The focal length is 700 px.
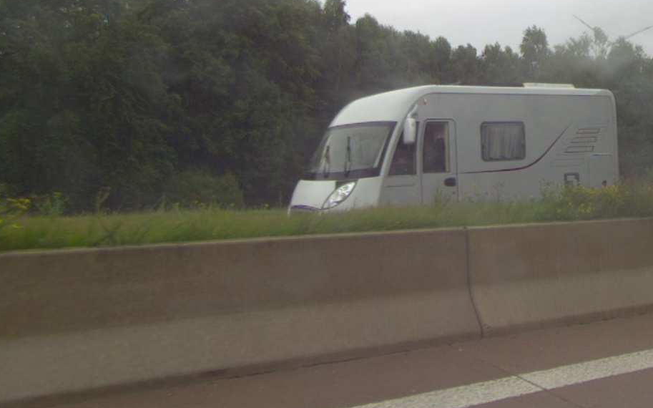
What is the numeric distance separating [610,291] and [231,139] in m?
45.6

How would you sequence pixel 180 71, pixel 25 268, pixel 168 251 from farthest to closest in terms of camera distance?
pixel 180 71
pixel 168 251
pixel 25 268

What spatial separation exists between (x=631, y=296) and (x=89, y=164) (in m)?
39.6

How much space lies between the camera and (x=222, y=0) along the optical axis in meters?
50.8

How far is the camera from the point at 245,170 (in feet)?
170

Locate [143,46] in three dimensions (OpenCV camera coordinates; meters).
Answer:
(-11.01, -9.26, 44.12)

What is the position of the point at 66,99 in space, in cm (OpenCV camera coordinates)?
(-1486, -591, 4280)

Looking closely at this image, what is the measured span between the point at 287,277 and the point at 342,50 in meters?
64.0

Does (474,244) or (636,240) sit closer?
(474,244)

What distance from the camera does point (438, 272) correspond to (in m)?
5.43

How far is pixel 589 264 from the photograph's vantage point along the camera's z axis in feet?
20.1

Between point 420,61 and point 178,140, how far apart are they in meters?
36.5

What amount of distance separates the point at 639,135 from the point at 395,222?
28.8 feet

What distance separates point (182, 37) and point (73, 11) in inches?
354

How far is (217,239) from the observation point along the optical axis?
16.2 feet

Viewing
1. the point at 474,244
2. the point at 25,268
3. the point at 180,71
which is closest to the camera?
the point at 25,268

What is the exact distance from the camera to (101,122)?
137 feet

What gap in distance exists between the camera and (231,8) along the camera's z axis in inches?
1988

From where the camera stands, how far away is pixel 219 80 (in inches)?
1933

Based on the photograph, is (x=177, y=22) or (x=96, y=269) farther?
(x=177, y=22)

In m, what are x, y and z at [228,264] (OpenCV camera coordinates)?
(-0.63, 0.37, 4.82)

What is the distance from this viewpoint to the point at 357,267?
5.18 metres
